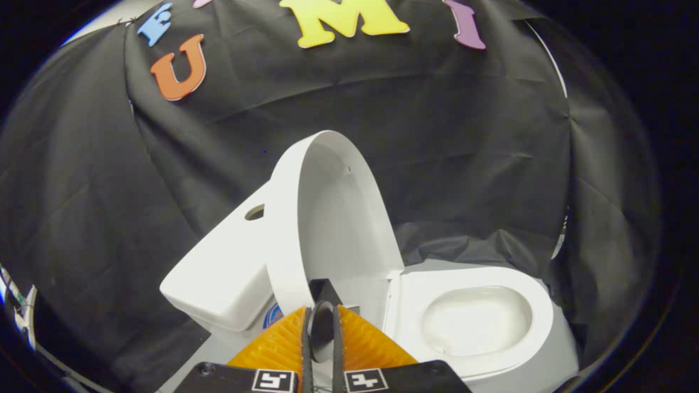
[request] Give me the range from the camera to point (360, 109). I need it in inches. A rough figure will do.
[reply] ~31 inches
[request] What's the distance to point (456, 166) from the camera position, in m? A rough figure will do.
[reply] ~0.90 metres
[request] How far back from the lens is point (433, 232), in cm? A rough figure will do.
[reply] ~109 centimetres
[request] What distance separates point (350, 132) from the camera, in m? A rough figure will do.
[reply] ~0.85 metres
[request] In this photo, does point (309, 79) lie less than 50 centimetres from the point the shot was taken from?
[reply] no
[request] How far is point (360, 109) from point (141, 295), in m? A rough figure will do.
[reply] ~1.57 metres
